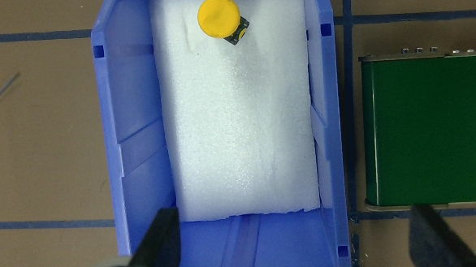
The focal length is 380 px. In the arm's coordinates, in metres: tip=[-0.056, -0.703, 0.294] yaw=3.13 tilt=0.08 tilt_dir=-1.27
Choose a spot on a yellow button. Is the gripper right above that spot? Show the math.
Yellow button: at (219, 13)
Going straight down, the gripper lands at: (281, 123)
Error right in the image ~ -0.053 m
Error up in the image ~ 0.112 m
Image right, in the arm's axes = (cos(yaw), sin(yaw)) = (cos(3.13), sin(3.13)) = (-1.000, 0.012)
Image up, in the arm's axes = (-sin(yaw), cos(yaw)) = (-0.012, -1.000)
Move = error right * image right + error up * image up = -0.053 * (-1.000, 0.012) + 0.112 * (-0.012, -1.000) = (0.052, -0.113) m
Target = tip + move = (-0.056, -0.703) + (0.052, -0.113) = (-0.004, -0.816) m
Distance to move = sqrt(0.052**2 + (-0.113)**2) = 0.124 m
Lined up (within 0.02 m)? 0.124 >= 0.02, so no
